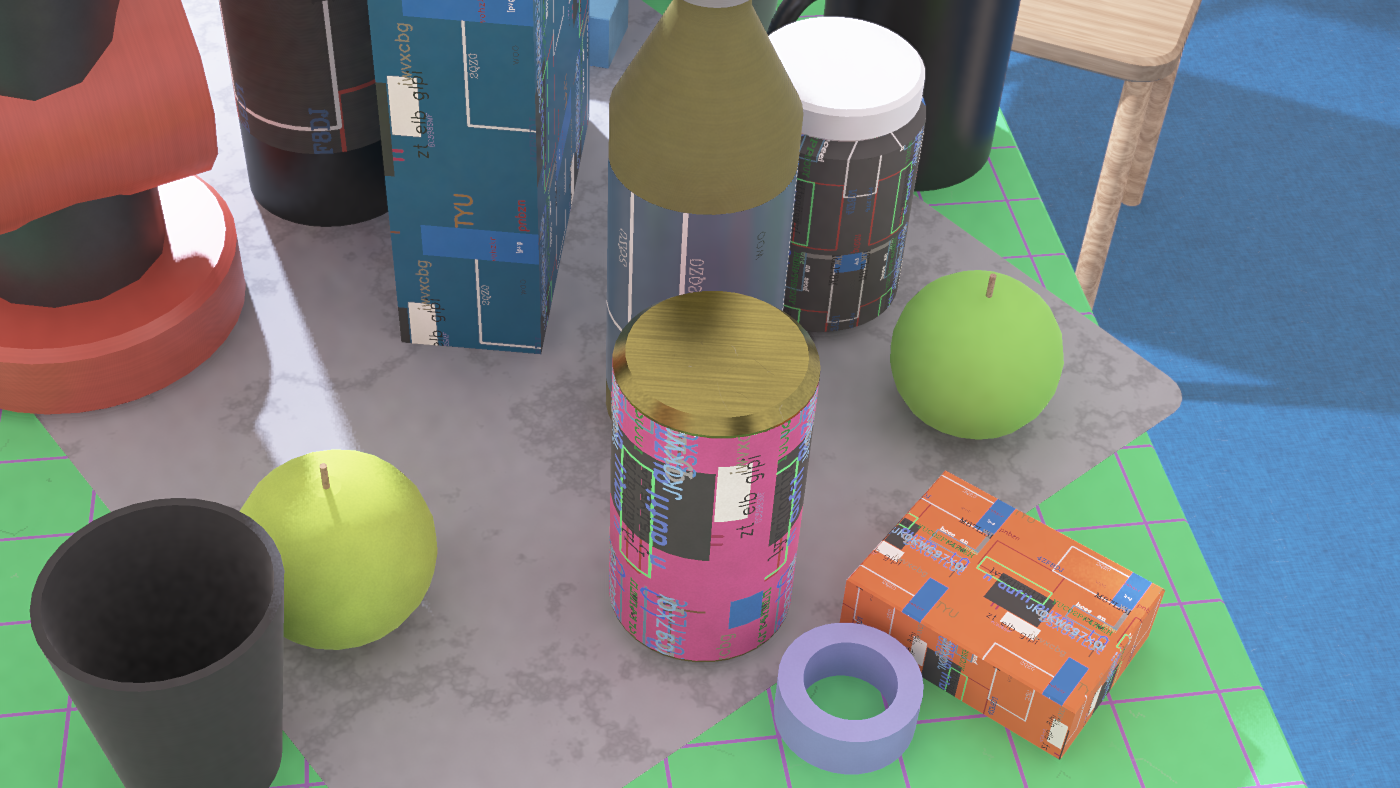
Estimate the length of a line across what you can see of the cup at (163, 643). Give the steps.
True size ~ 6.9 cm
Edge pixels: (37, 643), (283, 643)
Size in pixels = 283 - 37 = 246 px
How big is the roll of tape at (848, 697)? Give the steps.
True size ~ 5.2 cm
Edge pixels: (839, 773), (857, 624)
Size in pixels = sqrt((857 - 839)**2 + (773 - 624)**2) = 150 px
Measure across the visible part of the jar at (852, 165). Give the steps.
True size ~ 12.5 cm
Edge pixels: (844, 18), (861, 324)
Size in pixels = sqrt((861 - 844)**2 + (324 - 18)**2) = 306 px
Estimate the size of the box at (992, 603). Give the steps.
True size ~ 9.3 cm
Edge pixels: (884, 538), (1117, 678)
Size in pixels = sqrt((1117 - 884)**2 + (678 - 538)**2) = 272 px
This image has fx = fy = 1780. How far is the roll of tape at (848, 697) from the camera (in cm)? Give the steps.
Distance = focal length * true size / size in pixels = 1780 * 5.2 / 150 = 61.7 cm
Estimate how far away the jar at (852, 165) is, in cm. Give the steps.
Distance = focal length * true size / size in pixels = 1780 * 12.5 / 306 = 72.7 cm
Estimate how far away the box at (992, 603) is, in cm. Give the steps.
Distance = focal length * true size / size in pixels = 1780 * 9.3 / 272 = 60.9 cm
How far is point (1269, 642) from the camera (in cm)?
181.8
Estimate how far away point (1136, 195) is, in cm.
230.4
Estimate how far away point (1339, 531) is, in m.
1.930
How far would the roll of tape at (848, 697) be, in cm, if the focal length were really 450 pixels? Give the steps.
Distance = focal length * true size / size in pixels = 450 * 5.2 / 150 = 15.6 cm
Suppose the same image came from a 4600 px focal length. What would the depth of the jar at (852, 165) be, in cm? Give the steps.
Distance = focal length * true size / size in pixels = 4600 * 12.5 / 306 = 187.9 cm
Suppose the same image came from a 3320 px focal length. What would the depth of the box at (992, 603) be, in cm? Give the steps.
Distance = focal length * true size / size in pixels = 3320 * 9.3 / 272 = 113.5 cm
